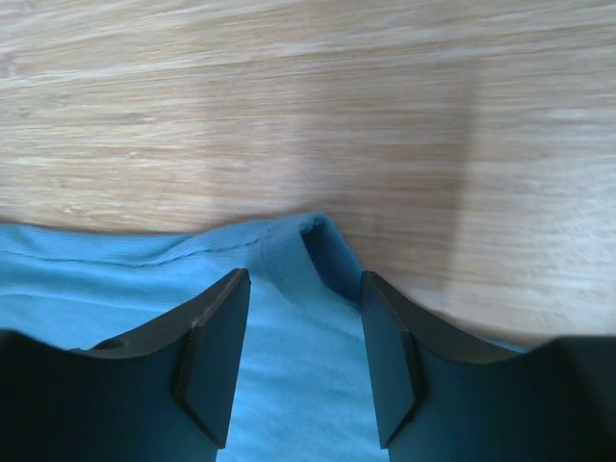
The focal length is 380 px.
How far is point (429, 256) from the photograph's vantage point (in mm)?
146

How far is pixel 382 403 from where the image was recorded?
0.102 metres

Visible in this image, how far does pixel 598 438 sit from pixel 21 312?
0.342 metres

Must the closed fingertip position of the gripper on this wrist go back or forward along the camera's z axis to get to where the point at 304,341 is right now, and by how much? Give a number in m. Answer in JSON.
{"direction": "forward", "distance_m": 0.027}

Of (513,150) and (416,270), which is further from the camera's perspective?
(416,270)

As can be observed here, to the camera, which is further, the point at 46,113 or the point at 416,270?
the point at 46,113

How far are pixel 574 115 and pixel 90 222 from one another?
0.772 feet

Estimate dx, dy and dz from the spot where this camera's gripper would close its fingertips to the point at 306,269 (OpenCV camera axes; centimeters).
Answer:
(0.2, -0.3, 0.1)

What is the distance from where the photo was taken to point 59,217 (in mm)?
228

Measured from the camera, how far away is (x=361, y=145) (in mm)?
143

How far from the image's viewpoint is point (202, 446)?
8.8 centimetres

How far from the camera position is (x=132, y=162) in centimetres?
19.1

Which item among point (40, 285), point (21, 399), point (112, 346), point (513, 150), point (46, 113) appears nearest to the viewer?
point (21, 399)

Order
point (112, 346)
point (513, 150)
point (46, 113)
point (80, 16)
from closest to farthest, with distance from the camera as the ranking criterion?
point (112, 346) < point (513, 150) < point (80, 16) < point (46, 113)

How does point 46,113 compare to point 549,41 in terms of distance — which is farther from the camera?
point 46,113

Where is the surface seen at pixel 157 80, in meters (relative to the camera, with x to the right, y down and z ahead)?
(-0.069, -0.068, 0.169)

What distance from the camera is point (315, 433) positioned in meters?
0.192

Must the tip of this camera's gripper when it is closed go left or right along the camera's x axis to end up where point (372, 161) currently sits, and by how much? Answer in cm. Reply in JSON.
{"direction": "right", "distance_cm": 2.6}

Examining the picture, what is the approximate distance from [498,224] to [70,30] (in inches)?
8.23

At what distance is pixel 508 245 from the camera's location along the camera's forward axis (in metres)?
0.134

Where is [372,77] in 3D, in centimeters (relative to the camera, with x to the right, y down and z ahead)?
(2.3, -5.4, 13.3)

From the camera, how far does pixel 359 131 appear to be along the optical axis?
0.141 meters

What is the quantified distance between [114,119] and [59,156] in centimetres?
5.2

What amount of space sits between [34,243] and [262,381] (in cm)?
17.0

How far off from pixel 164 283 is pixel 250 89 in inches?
4.39

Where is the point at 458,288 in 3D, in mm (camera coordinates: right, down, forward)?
(58, 22, 146)

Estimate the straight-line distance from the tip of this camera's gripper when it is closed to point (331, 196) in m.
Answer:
0.034
